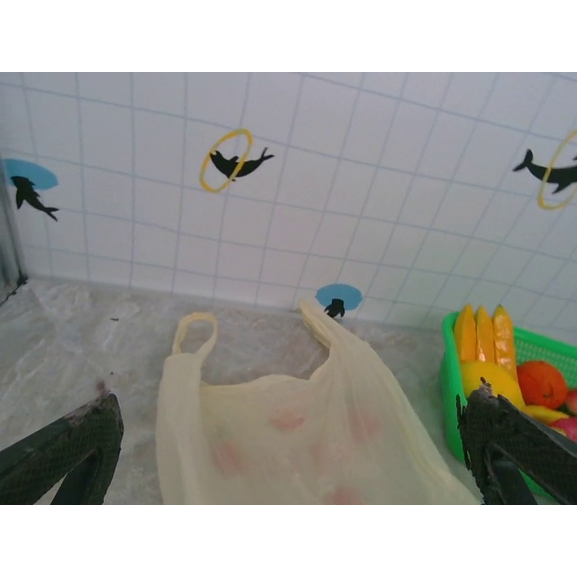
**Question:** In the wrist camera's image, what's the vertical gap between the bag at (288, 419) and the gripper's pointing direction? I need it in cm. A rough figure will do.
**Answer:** Approximately 29 centimeters down.

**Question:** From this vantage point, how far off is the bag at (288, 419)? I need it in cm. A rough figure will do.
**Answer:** Its depth is about 46 centimeters.

